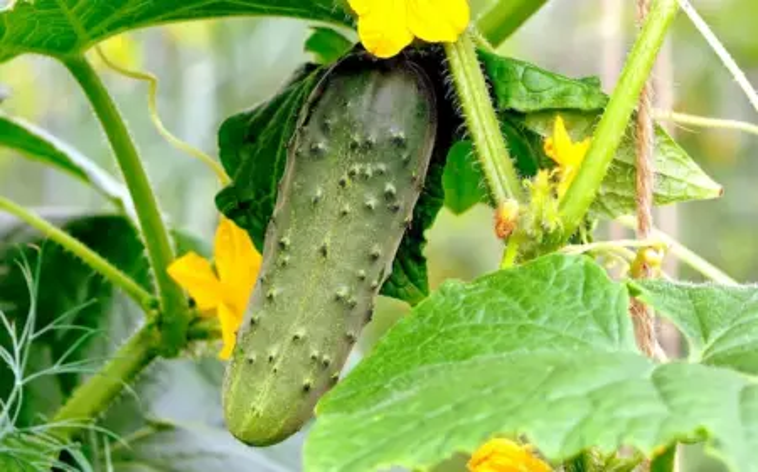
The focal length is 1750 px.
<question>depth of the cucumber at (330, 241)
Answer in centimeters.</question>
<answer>The depth is 43.8 centimeters.</answer>
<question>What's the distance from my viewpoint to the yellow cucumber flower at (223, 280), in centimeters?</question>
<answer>It's about 49.7 centimeters away.</answer>
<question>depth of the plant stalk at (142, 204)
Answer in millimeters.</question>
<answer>Around 524 millimeters.</answer>
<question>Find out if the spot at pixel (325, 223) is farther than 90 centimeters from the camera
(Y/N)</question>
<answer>N</answer>
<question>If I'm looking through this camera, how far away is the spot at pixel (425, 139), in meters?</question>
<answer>It's roughly 0.452 meters from the lens.</answer>
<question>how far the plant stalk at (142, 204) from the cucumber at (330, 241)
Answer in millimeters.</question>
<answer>approx 105 millimeters</answer>
